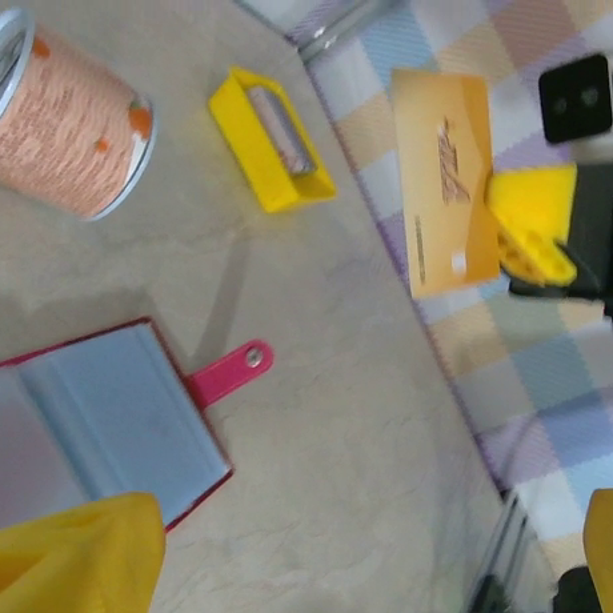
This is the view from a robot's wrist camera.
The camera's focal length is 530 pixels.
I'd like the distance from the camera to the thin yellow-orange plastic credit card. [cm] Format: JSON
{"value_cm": 20.8}

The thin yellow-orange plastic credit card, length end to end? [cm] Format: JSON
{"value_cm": 8.5}

